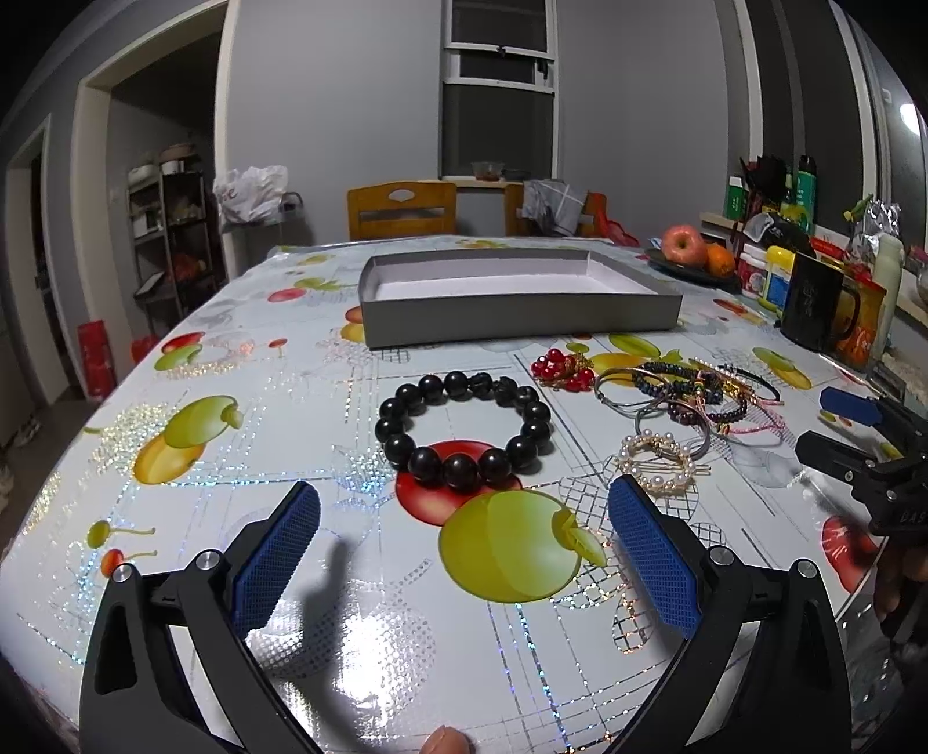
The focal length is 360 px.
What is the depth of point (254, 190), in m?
0.954
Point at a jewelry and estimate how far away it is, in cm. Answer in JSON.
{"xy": [459, 470], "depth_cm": 14.2}
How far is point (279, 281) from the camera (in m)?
0.459
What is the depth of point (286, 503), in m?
0.091
